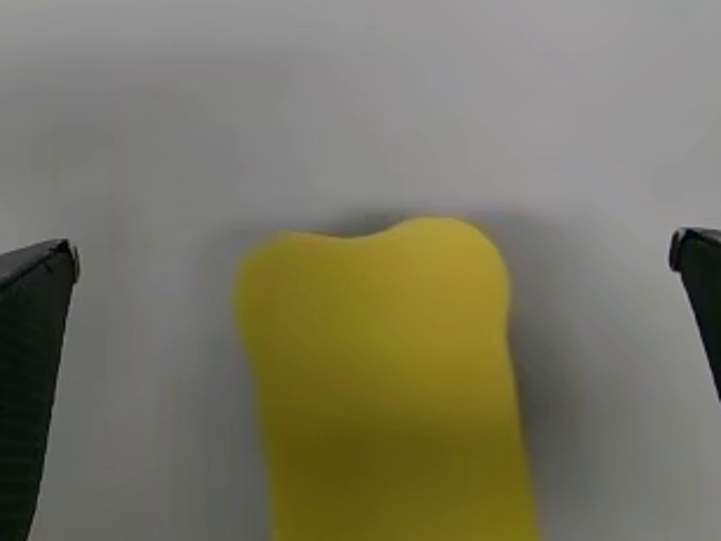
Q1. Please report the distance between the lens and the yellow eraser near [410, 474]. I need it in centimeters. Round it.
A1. 11 cm.

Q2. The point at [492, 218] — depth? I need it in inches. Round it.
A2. 5 in.

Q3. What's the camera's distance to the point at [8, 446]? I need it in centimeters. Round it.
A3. 8 cm.

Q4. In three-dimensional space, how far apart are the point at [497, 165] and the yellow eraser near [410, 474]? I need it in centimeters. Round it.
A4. 5 cm.

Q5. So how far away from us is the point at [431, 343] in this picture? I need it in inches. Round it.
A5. 4 in.

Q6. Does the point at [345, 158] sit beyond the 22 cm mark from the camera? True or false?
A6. False.

